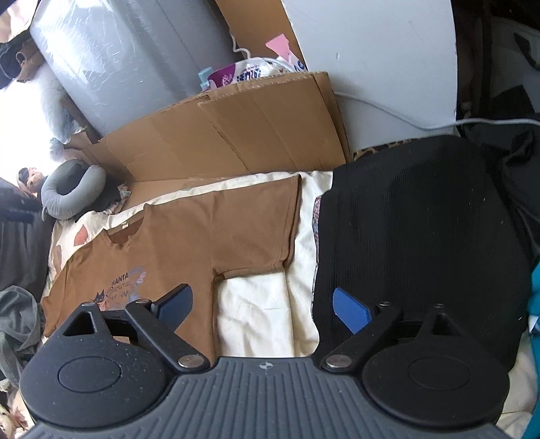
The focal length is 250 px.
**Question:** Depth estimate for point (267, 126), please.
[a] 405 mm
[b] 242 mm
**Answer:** a

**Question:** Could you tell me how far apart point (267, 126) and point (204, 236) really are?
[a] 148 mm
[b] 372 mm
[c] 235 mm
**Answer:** c

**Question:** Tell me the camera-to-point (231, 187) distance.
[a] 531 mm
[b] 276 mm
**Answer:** a

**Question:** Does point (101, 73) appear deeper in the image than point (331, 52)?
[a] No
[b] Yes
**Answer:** b

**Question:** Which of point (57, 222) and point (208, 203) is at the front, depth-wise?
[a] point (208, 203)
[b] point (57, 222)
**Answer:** a

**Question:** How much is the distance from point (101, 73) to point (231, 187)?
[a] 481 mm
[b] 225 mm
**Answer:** a

